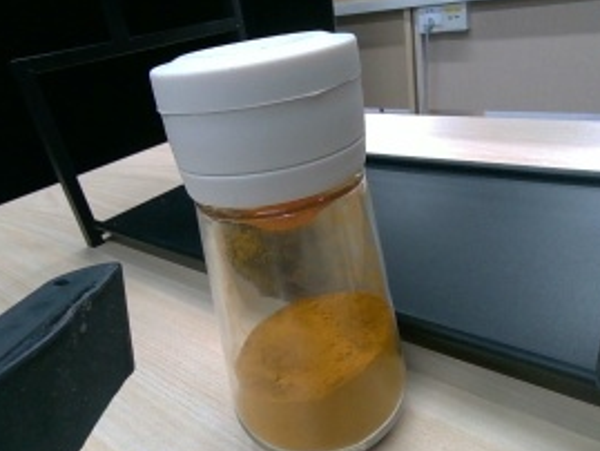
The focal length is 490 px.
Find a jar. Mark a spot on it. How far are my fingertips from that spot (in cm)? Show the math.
Where the fingertips would meet: at (354, 273), depth ≈ 11.2 cm
Jar: at (259, 99), depth ≈ 11.1 cm
Forward = object depth - fingertip depth = 11.1 - 11.2 = -0.1 cm
Right of the fingertips ≈ -2.2 cm
Down from the fingertips ≈ -4.0 cm
Straight-line distance = √(forward² + right² + down²) = √((-0.1)² + (-2.2)² + (-4.0)²) = 4.6 cm
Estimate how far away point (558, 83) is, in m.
1.547
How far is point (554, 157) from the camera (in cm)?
39.1
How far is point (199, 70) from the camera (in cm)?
11.1
